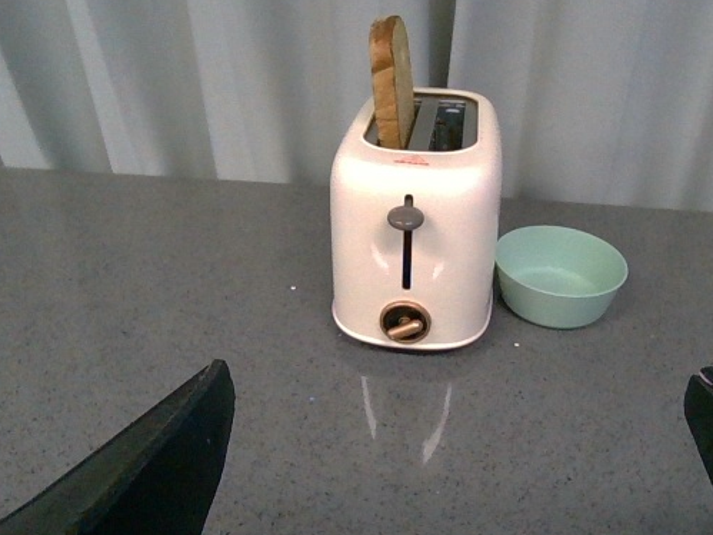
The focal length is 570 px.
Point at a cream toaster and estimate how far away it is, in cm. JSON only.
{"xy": [415, 209], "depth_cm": 37.5}
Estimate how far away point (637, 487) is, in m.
0.364
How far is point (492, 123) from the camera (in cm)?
47.1
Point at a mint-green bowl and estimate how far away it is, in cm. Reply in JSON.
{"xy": [562, 273], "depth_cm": 56.7}
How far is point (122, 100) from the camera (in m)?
0.702
